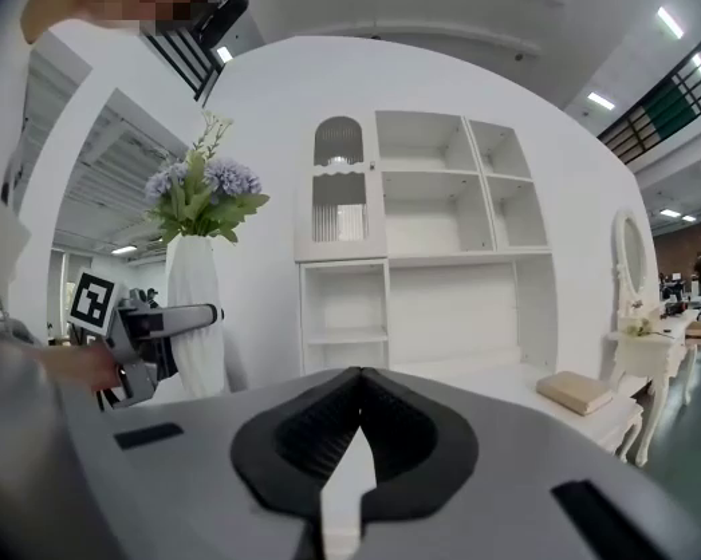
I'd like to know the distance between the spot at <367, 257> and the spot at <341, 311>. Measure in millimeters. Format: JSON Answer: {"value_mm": 333}
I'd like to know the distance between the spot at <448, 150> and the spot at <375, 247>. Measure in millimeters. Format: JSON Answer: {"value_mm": 681}
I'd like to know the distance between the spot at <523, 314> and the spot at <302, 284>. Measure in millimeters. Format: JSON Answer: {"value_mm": 983}
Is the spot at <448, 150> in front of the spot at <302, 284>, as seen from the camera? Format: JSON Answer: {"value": false}
